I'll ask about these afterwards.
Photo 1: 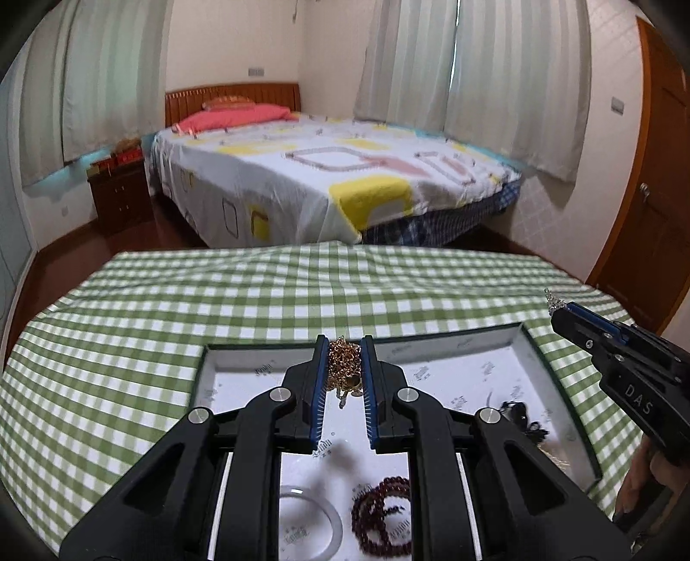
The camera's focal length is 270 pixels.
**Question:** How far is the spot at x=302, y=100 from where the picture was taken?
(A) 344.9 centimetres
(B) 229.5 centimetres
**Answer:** B

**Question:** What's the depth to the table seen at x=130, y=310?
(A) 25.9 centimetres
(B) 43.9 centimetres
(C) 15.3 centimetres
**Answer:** A

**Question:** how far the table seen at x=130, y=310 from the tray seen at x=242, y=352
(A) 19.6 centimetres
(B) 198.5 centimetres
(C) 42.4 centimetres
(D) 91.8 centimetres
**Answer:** A

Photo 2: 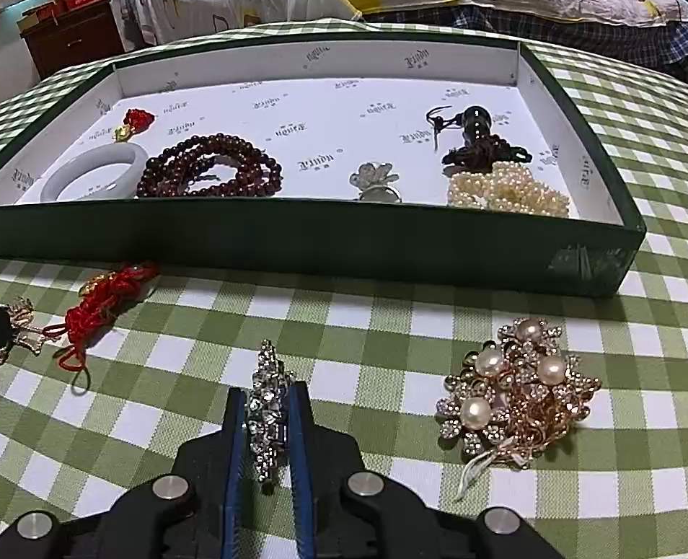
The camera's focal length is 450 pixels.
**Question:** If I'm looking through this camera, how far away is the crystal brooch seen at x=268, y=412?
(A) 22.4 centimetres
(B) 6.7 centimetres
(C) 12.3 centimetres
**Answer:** C

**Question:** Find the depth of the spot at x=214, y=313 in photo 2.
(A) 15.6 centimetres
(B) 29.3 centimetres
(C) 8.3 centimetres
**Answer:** A

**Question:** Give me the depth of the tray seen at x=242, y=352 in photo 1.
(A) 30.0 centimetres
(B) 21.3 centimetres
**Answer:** B

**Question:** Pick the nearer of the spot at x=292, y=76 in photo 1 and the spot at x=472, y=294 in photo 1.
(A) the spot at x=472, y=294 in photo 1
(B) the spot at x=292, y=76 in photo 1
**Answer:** A

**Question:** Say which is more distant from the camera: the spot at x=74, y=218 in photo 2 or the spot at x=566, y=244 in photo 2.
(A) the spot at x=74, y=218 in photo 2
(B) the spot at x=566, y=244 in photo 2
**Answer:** A

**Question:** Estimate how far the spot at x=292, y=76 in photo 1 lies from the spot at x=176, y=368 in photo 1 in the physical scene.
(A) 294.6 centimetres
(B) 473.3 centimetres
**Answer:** A

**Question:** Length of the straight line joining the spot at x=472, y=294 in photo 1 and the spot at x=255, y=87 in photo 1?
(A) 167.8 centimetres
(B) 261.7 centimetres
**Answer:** B

